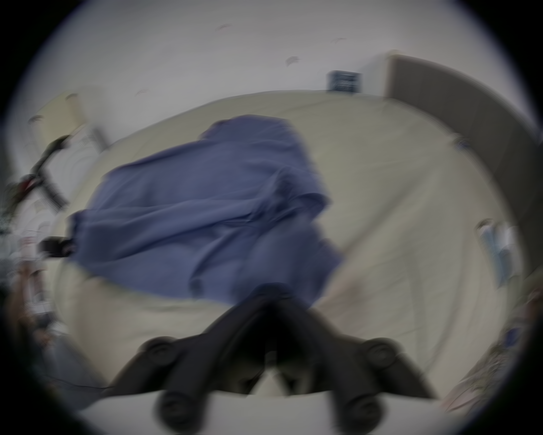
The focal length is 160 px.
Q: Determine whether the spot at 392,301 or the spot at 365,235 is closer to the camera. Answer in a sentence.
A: That would be the spot at 392,301.
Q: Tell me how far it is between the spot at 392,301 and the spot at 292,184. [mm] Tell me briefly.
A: Somewhere around 173 mm.
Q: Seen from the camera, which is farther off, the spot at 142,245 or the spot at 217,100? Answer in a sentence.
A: The spot at 217,100 sits farther back.
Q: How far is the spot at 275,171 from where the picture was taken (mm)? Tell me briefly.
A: 221 mm from the camera.
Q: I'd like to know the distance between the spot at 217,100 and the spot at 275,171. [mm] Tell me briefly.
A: Just about 861 mm.
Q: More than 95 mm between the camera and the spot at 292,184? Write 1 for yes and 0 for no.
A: 1
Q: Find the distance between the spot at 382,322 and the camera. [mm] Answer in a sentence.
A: It's roughly 107 mm from the lens.
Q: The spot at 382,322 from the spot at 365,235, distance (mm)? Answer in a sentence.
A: That's roughly 97 mm.
